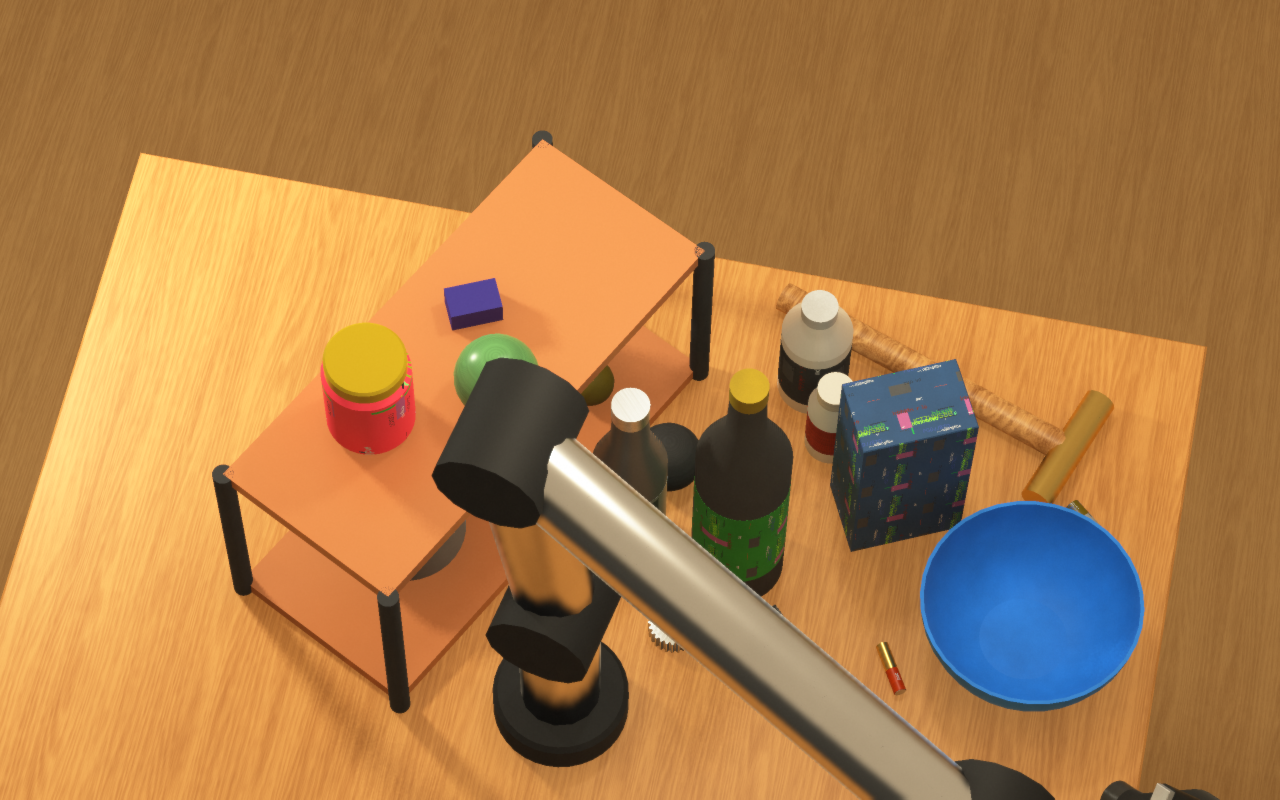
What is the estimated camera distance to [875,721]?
2.68 meters

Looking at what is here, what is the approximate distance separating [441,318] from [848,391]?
1.065 feet

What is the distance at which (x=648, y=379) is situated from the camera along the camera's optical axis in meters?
3.21

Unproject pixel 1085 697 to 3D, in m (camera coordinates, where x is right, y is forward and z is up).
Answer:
(0.350, 3.020, -0.234)

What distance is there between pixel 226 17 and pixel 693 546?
6.012 ft

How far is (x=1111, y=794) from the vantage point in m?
2.97

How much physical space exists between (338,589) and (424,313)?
25.2 cm

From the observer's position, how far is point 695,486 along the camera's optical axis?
3008 mm

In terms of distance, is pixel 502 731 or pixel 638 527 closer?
pixel 638 527

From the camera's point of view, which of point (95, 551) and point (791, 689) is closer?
point (791, 689)

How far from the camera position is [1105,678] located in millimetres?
3015

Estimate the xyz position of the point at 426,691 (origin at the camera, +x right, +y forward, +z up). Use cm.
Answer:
(-17.1, 308.7, -23.4)

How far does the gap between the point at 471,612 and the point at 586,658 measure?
0.818ft

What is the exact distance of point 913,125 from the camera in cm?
430.9

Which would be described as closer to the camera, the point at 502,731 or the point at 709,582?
the point at 709,582

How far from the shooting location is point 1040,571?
312.6 centimetres

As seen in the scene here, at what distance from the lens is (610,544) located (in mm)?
2675
